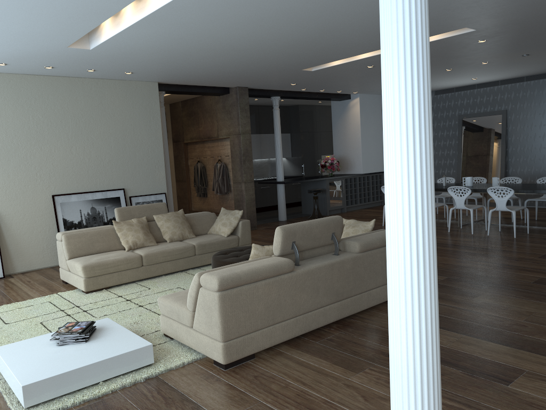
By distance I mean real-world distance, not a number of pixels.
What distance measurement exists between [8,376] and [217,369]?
1455 millimetres

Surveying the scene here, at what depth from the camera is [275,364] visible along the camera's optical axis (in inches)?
138

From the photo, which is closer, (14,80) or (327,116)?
(14,80)

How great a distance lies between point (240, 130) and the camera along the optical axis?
385 inches

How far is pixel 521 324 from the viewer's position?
400cm

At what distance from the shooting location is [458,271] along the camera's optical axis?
5786mm

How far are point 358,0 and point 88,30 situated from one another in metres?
2.85

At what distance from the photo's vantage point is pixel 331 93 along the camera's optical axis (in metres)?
11.9

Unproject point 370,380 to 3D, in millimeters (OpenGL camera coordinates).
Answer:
(654, -1181, -3178)

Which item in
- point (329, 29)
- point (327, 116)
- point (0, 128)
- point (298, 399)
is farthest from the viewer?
point (327, 116)

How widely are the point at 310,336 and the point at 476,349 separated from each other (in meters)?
1.30

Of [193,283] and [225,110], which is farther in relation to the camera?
[225,110]

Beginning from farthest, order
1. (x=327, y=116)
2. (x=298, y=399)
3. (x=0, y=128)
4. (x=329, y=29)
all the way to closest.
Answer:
1. (x=327, y=116)
2. (x=0, y=128)
3. (x=329, y=29)
4. (x=298, y=399)

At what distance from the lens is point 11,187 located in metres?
7.11

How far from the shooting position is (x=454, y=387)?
303 centimetres

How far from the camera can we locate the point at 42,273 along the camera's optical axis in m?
7.09

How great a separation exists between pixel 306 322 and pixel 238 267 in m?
0.80

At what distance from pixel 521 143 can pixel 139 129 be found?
8.57 metres

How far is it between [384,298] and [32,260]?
18.1ft

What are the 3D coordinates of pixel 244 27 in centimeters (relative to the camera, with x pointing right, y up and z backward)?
(-32, 200, -534)

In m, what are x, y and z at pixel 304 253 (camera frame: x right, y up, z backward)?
(0.29, -0.44, -4.28)

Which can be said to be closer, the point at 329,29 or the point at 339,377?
the point at 339,377

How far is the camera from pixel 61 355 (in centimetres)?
345
